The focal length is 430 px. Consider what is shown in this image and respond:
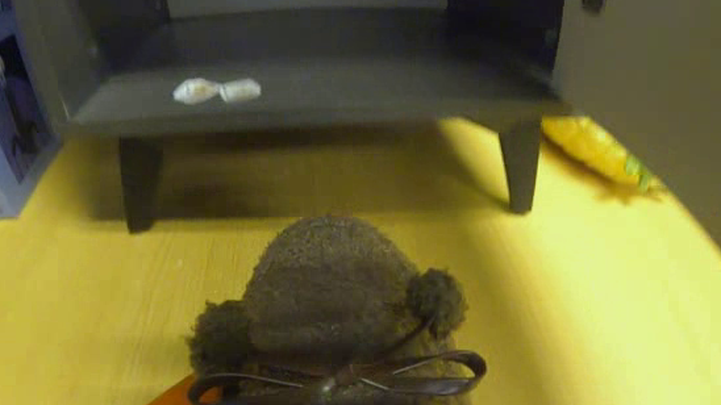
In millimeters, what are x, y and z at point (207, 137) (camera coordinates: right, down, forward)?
(-163, -81, 438)

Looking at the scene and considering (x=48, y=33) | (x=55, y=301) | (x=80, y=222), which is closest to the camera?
(x=48, y=33)

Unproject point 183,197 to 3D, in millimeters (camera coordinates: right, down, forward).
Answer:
(-157, -4, 363)

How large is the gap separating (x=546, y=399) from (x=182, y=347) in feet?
0.778

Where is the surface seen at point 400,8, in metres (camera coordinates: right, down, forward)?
(0.060, -0.264, 0.473)

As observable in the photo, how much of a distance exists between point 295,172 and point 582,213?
0.281 m

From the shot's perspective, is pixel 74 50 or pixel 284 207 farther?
pixel 284 207

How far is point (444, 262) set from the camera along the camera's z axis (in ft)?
1.063

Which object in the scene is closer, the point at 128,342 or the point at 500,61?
the point at 128,342

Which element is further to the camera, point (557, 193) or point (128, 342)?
point (557, 193)

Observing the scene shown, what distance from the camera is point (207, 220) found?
34.3 centimetres

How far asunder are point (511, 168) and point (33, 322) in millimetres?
407

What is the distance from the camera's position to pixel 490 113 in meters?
0.278

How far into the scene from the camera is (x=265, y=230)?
34.0cm

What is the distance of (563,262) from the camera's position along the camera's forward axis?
0.328 meters

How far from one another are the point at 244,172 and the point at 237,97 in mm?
142

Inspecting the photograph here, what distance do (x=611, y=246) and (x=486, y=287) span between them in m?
0.143

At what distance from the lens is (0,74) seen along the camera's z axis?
0.291 metres

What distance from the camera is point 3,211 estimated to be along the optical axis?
311mm

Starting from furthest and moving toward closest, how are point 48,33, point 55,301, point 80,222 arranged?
1. point 80,222
2. point 55,301
3. point 48,33

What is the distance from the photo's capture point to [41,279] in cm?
26.9

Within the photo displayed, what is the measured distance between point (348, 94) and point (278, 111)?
4.9 centimetres

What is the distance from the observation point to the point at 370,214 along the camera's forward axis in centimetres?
36.2
